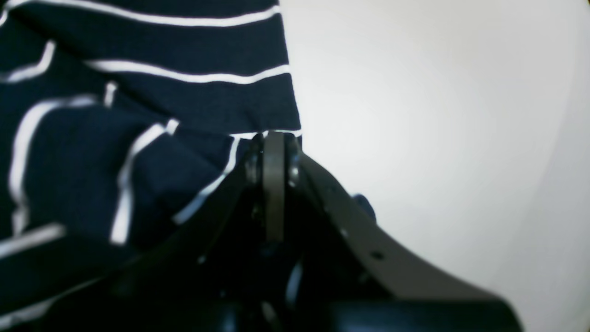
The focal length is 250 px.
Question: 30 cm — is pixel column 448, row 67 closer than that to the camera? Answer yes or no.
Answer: Yes.

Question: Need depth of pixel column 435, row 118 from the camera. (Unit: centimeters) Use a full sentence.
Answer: The z-distance from the camera to pixel column 435, row 118 is 12.9 cm.

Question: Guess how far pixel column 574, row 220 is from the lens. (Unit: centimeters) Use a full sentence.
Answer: The camera is separated from pixel column 574, row 220 by 16.5 cm.

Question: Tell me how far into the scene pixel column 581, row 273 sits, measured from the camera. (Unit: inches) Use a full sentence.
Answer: Pixel column 581, row 273 appears at a camera distance of 6.7 in.

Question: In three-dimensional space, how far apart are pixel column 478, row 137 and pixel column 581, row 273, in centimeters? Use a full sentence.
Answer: The 3D distance between pixel column 478, row 137 and pixel column 581, row 273 comes to 13.7 cm.

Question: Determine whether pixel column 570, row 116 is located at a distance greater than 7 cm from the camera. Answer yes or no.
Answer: Yes.

